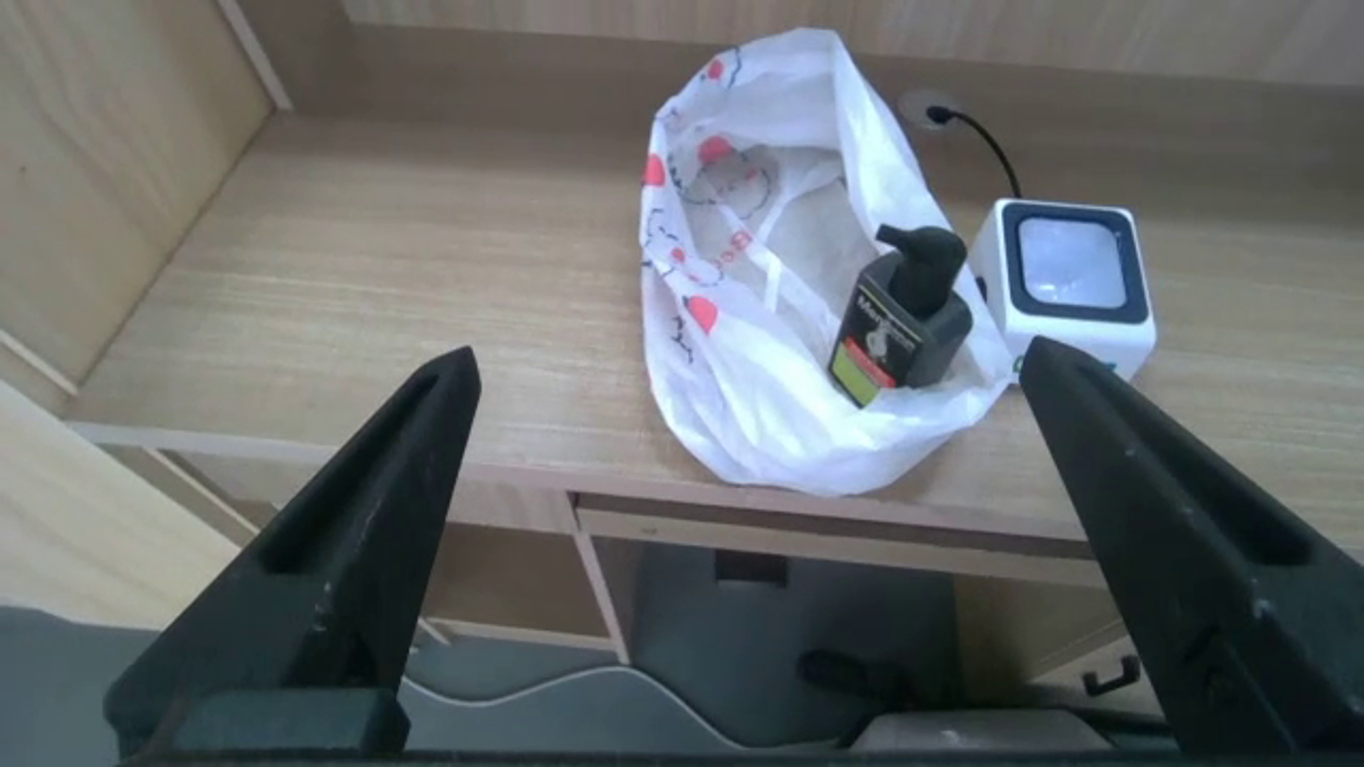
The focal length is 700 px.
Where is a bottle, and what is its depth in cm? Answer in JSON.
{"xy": [906, 318], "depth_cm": 37.5}
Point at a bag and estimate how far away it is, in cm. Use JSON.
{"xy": [778, 169], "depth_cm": 56.2}
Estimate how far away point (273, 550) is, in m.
0.083
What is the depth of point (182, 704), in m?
0.066
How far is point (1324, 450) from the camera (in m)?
0.447
